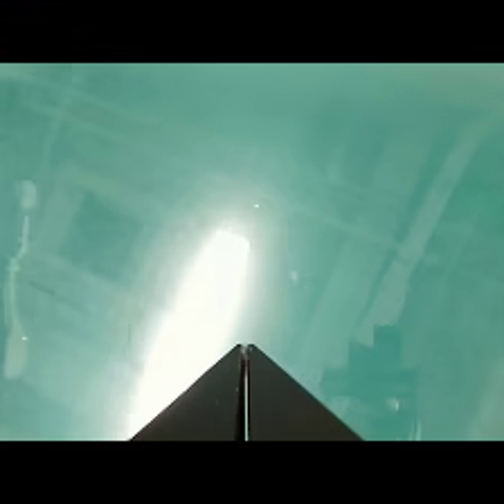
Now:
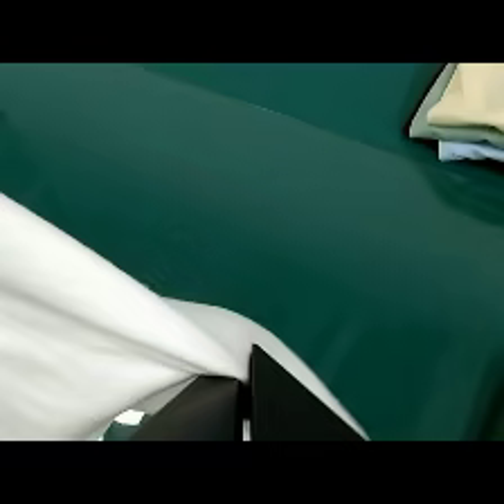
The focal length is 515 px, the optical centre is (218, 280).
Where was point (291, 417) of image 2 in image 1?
on the gripper
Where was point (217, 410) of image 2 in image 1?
on the gripper
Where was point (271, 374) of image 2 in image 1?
on the gripper
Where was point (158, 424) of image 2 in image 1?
on the gripper
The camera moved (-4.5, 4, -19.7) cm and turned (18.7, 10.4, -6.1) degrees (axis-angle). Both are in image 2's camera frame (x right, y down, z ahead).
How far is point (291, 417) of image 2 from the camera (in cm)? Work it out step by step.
In image 1: it moves with the camera, so can't triangulate
Depth by eye ≈ 11.3 cm
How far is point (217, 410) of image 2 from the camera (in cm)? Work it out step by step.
In image 1: it moves with the camera, so can't triangulate
Depth by eye ≈ 11.8 cm
